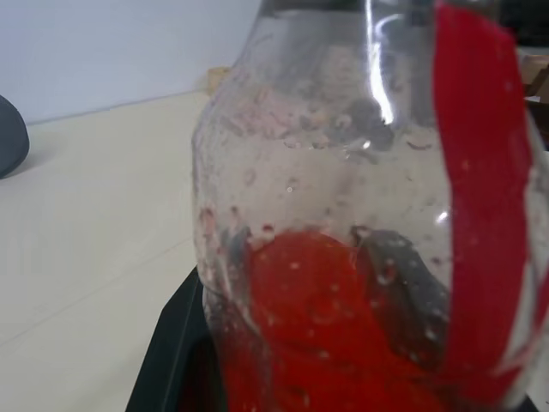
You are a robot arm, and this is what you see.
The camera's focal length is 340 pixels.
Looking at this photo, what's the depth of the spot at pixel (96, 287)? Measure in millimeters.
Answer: 259
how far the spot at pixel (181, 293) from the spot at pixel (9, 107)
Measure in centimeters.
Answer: 43.1
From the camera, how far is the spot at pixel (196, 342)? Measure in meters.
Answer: 0.064
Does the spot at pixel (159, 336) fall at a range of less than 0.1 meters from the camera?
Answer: yes
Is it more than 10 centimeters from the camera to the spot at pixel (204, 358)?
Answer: no
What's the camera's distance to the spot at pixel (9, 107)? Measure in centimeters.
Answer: 37.4
